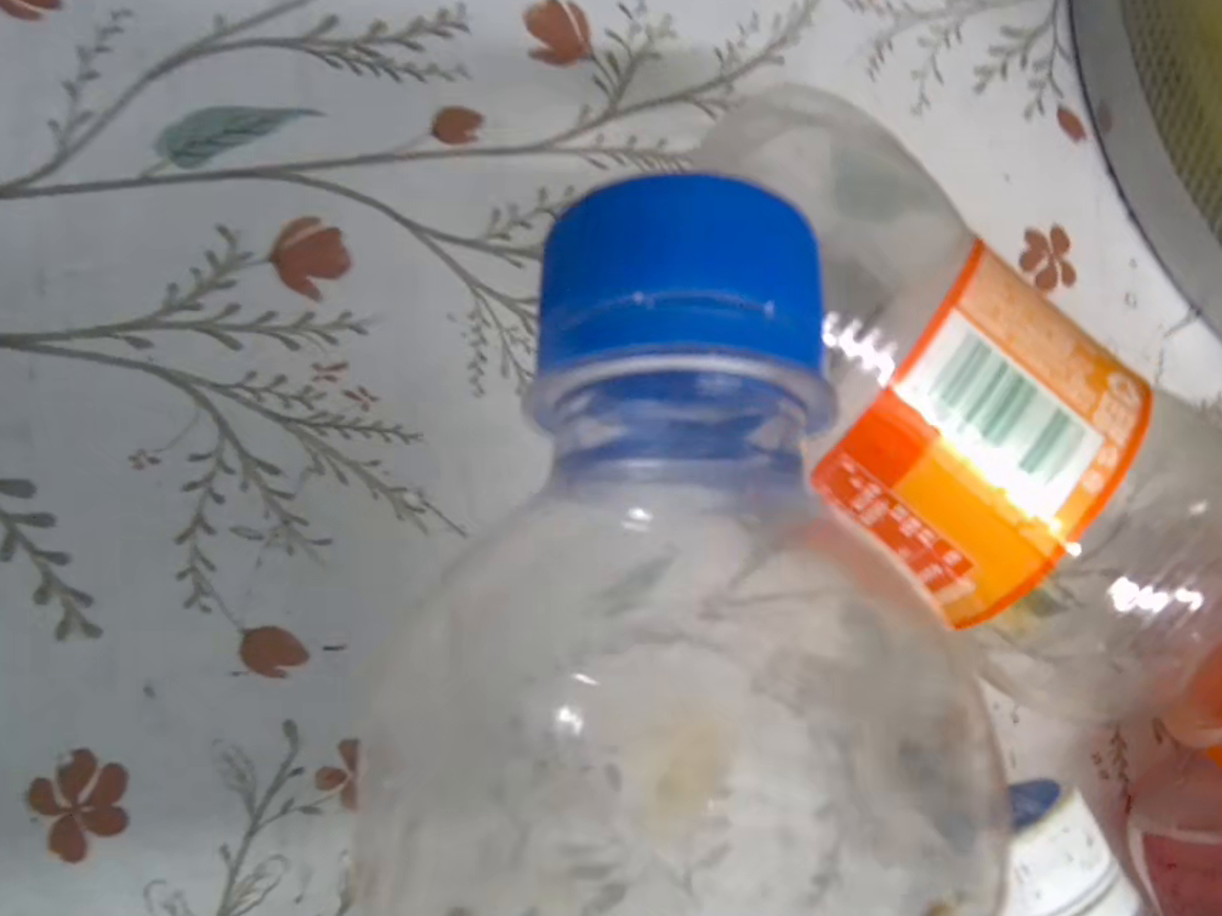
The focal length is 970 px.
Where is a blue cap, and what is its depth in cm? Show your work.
Pixel: (684, 261)
Edge pixels: (543, 274), (821, 275)
Size in the image = sqrt((821 - 543)^2 + (275 - 274)^2) = 278 px
Actual size: about 2.6 cm
Distance = focal length * actual size / size in the image = 970 * 2.6 / 278 = 9.1 cm
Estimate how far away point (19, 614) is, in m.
0.173
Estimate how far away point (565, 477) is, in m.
0.089
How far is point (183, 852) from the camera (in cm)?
17.3
